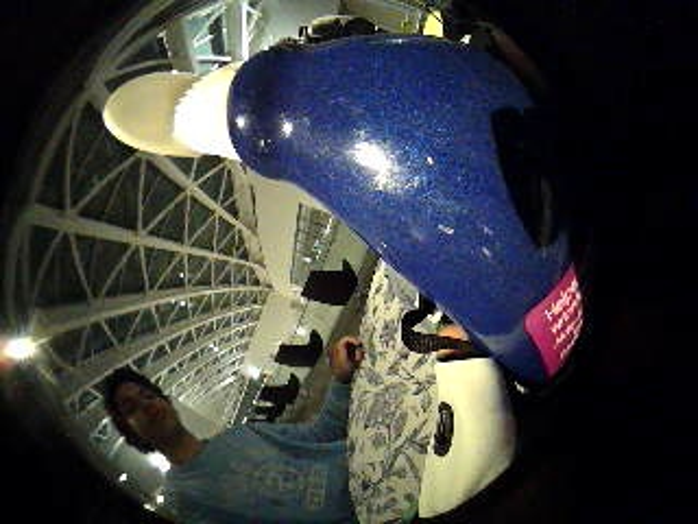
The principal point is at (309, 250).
Operator: Report the depth value at the spot at pixel <365, 341>.
Robot: 42.7 centimetres
Operator: Report the depth value at the spot at pixel <380, 304>.
Robot: 44.4 centimetres
Operator: Report the depth value at the spot at pixel <415, 370>.
Robot: 19.1 centimetres
Operator: Report the depth value at the spot at pixel <339, 365>.
Robot: 37.5 centimetres
Operator: Report the depth value at the spot at pixel <337, 383>.
Robot: 39.4 centimetres
Operator: Report the depth value at the spot at pixel <356, 394>.
Robot: 30.8 centimetres
Operator: What distance is the spot at pixel <360, 398> from the camera at?
Robot: 28.0 centimetres
